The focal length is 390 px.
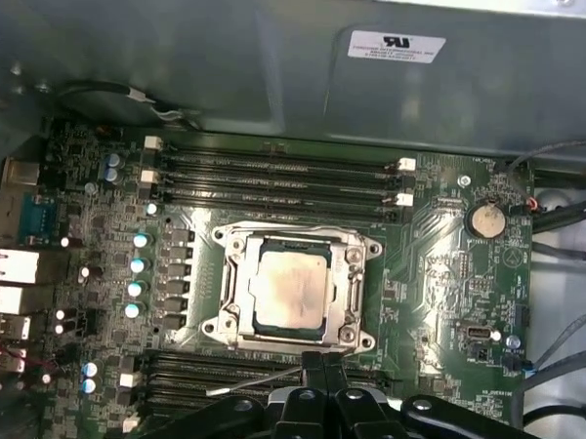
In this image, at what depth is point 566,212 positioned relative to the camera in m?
0.241

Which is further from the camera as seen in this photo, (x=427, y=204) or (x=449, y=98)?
(x=427, y=204)

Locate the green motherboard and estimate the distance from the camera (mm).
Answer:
(437, 247), 233 mm

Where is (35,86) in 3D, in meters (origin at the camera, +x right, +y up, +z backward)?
(-0.124, 0.064, -0.187)

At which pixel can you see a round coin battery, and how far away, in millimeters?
(487, 219), 228 millimeters

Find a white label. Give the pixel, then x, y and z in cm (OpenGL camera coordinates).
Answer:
[397, 48], at (3.5, 5.8, -12.9)

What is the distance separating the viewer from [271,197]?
0.773 ft

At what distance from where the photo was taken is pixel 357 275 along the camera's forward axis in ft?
0.744

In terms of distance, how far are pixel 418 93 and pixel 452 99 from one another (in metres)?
0.016

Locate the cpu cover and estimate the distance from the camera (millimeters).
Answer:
[291,238], 229 millimeters

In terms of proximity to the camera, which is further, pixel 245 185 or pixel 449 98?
pixel 245 185

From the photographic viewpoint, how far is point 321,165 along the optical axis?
0.774 feet

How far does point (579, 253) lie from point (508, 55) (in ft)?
0.602

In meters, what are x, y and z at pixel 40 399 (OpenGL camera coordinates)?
(-0.150, -0.107, -0.229)

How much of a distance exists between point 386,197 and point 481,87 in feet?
0.297

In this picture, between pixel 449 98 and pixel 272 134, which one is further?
pixel 272 134

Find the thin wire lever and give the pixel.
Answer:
(256, 380)

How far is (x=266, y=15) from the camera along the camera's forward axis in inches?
4.67

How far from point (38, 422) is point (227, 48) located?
238mm

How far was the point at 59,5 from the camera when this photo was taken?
127 millimetres

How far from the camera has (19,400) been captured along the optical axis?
22.4 centimetres

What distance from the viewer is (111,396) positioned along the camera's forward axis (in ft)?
0.750
